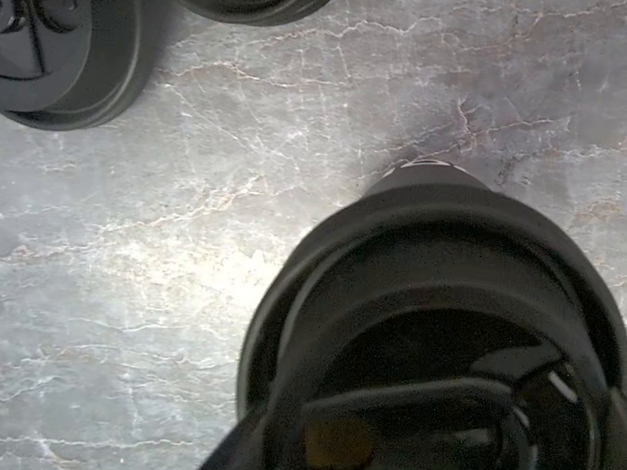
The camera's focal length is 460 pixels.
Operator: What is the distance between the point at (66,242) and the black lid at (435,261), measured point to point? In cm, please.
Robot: About 20.3 cm
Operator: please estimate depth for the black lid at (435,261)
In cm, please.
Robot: About 8.4 cm
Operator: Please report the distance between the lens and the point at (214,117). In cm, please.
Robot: About 21.1 cm
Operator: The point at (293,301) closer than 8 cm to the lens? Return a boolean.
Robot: False
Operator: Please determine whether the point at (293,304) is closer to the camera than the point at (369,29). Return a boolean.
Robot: True
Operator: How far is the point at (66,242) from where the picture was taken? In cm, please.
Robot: About 24.3 cm
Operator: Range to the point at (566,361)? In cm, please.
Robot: About 8.0 cm
